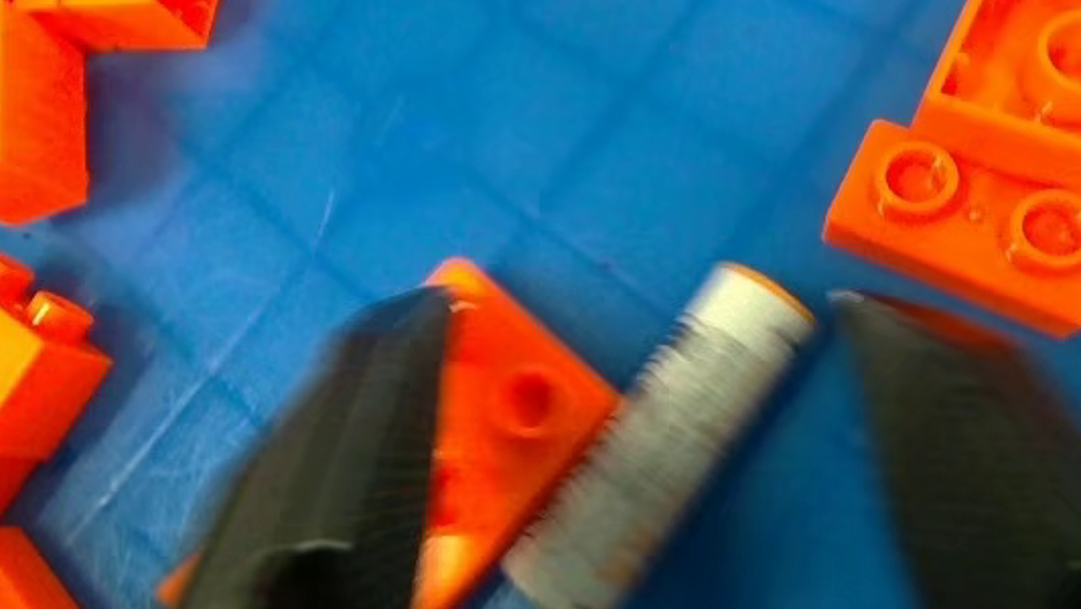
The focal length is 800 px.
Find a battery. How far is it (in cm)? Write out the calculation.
Pixel: (656, 441)
Opposite edges: (614, 415), (706, 482)
Apparent span = √((706 - 614)² + (482 - 415)²) = 114 px
Actual span ≈ 1.4 cm
Distance = focal length × actual span / apparent span = 800 × 1.4 / 114 = 9.8 cm
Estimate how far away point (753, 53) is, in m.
0.122
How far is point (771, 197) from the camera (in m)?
0.115
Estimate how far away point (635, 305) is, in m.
0.114
